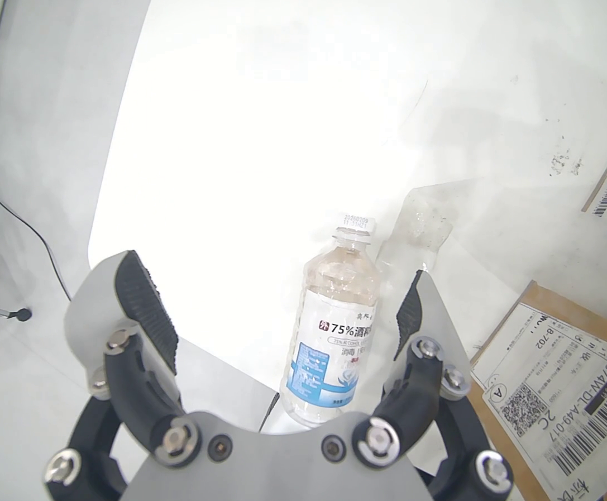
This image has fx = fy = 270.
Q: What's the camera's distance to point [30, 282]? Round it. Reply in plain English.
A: The picture puts point [30, 282] at a depth of 109 centimeters.
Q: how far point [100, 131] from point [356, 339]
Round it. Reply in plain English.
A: The 3D distance between point [100, 131] and point [356, 339] comes to 120 centimeters.
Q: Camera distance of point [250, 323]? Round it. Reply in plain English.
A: The camera depth at point [250, 323] is 28 centimeters.
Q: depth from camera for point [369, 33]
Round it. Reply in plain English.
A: The depth of point [369, 33] is 22 centimeters.
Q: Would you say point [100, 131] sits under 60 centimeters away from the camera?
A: no
